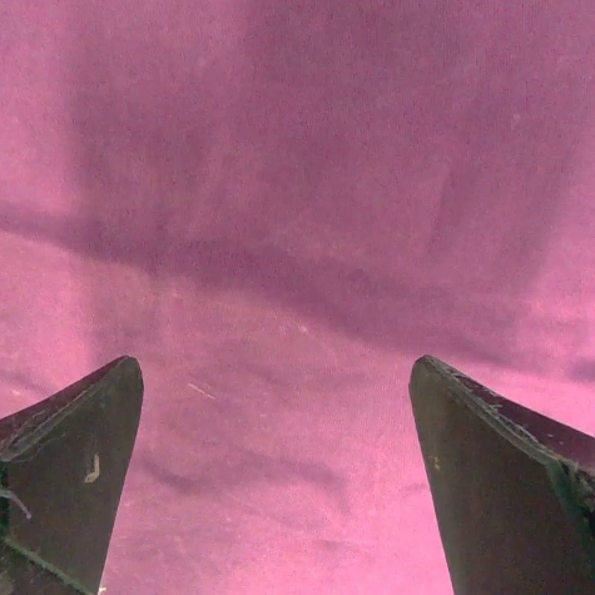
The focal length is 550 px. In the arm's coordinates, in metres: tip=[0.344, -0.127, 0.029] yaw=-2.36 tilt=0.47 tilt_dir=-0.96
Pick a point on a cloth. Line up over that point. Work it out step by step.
Cloth: at (274, 191)
Where the gripper would land: (269, 321)
Error right in the picture ~ 0.002 m
Error up in the picture ~ 0.042 m
Picture right, in the arm's axes = (cos(yaw), sin(yaw)) = (cos(-2.36), sin(-2.36)) = (-0.710, -0.704)
Picture up, in the arm's axes = (-sin(yaw), cos(yaw)) = (0.704, -0.710)
Move = error right * picture right + error up * picture up = 0.002 * (-0.710, -0.704) + 0.042 * (0.704, -0.710) = (0.028, -0.031) m
Target = tip + move = (0.344, -0.127) + (0.028, -0.031) = (0.372, -0.158) m
Length of the move = sqrt(0.028**2 + (-0.031)**2) = 0.042 m
Lined up already (within 0.02 m)? 0.042 >= 0.02, so no
